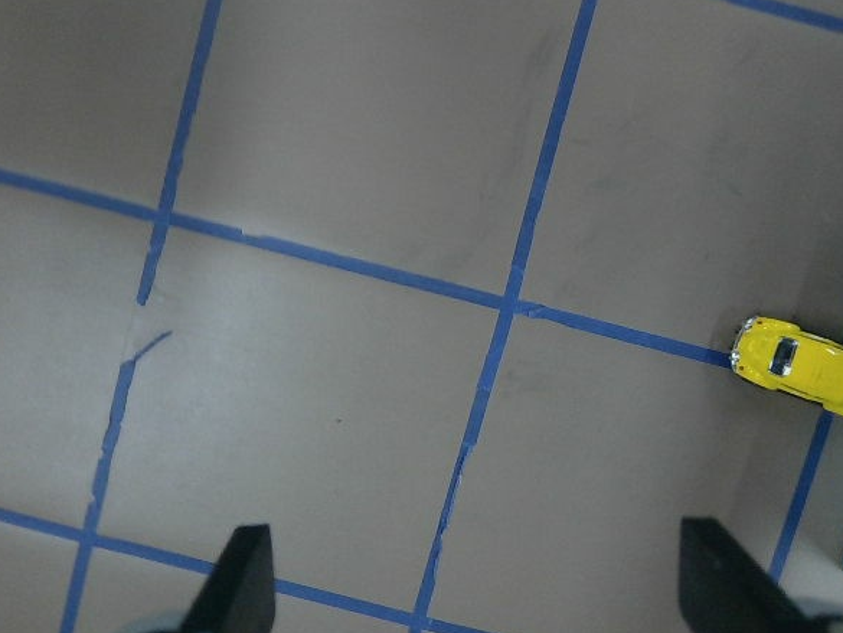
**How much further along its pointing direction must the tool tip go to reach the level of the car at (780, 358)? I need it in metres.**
Close to 0.281 meters.

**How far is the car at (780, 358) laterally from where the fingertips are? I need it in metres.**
It's 0.224 meters right.

